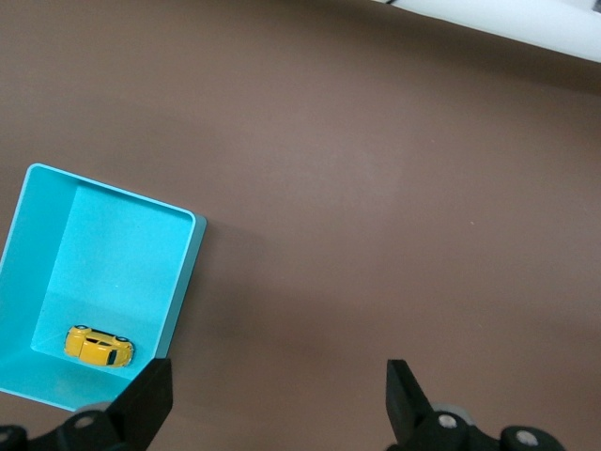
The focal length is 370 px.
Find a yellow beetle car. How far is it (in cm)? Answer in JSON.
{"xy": [95, 347], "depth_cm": 56.0}
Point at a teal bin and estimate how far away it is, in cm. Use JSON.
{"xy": [99, 256], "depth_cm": 59.1}
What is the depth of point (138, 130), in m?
0.578
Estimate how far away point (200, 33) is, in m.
0.568
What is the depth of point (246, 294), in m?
0.599
